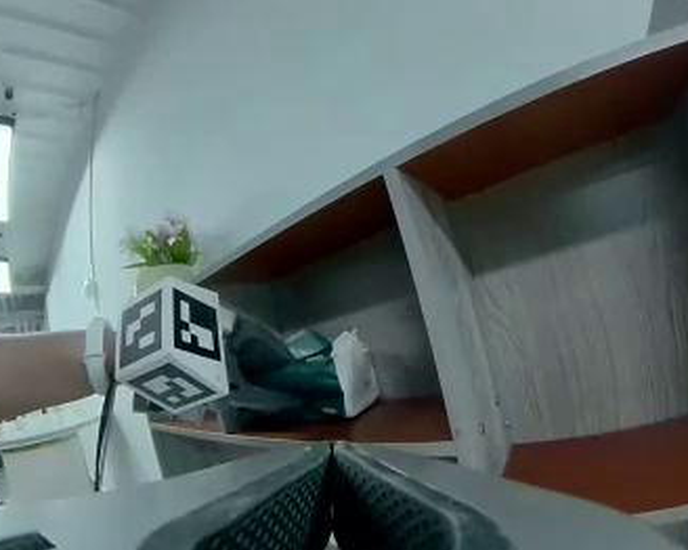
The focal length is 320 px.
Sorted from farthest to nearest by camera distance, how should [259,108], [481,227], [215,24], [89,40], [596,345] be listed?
[89,40] > [215,24] > [259,108] > [481,227] > [596,345]

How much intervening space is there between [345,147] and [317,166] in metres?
0.052

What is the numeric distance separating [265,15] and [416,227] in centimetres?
62.6

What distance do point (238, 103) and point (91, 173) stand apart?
4.817ft

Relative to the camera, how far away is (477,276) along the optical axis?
0.318m

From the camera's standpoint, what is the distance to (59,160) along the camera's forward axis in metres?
1.863

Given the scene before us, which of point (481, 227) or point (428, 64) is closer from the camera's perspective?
point (481, 227)

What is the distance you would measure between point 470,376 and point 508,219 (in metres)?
0.167

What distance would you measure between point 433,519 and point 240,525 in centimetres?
4.6

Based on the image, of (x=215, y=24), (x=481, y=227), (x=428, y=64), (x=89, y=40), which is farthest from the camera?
(x=89, y=40)

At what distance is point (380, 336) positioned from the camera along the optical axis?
0.386 meters

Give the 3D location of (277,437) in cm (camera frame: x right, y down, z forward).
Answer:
(-7.1, 17.6, 31.3)

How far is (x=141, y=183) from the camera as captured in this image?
2.917 feet

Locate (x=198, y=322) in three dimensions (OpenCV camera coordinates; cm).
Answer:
(-11.6, 3.7, 23.6)

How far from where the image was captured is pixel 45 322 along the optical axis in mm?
3265

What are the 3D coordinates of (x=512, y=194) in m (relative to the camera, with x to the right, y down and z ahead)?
(0.170, -0.083, 0.296)

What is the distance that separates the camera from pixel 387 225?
1.201 ft

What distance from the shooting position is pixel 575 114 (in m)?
0.191

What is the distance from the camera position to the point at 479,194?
1.040ft

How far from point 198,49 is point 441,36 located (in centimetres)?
70.0

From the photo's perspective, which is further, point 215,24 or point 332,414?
point 215,24

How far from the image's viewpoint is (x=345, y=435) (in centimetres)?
27.7
